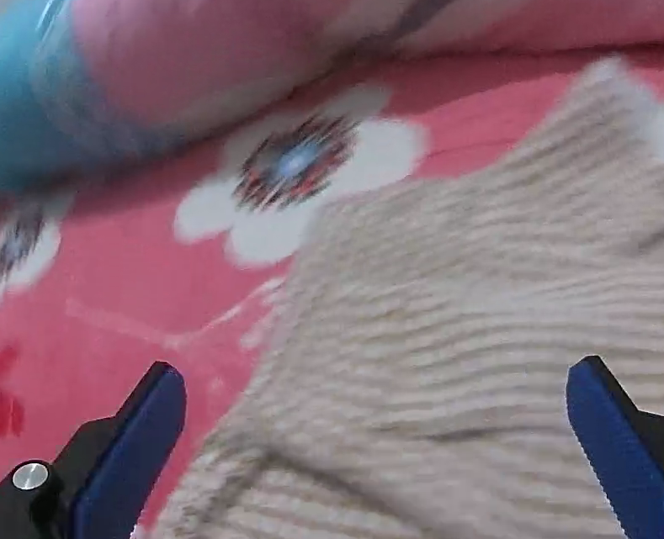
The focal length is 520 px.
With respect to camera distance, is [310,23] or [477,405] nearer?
[477,405]

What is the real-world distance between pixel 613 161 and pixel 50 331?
539 mm

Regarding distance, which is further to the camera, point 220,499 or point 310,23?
point 310,23

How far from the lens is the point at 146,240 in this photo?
52.5 centimetres

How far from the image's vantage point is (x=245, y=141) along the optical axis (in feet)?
1.869

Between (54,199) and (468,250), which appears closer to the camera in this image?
(468,250)

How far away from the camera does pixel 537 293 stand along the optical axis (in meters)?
0.279

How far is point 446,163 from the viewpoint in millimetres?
410

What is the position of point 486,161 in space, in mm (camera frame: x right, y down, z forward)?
(123, -85, 392)

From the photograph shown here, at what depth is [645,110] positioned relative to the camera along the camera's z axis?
0.986 feet

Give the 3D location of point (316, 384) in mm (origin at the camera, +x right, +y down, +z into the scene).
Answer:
(-9, 65, 289)

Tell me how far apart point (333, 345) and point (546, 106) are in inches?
10.76

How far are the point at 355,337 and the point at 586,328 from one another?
0.136 m

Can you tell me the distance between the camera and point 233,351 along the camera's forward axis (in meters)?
0.374

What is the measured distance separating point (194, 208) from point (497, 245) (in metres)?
0.328

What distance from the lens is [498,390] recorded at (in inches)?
9.78

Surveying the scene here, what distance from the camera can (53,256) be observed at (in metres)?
0.590

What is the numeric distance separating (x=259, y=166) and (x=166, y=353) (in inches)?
8.77

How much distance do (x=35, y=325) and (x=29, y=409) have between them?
0.119 meters

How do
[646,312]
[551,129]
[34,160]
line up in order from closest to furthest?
[646,312], [551,129], [34,160]

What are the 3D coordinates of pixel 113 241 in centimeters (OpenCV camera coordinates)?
(-24.9, -2.8, 55.0)

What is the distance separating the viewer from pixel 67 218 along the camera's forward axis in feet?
2.100

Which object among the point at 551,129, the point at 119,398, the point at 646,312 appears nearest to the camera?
the point at 646,312
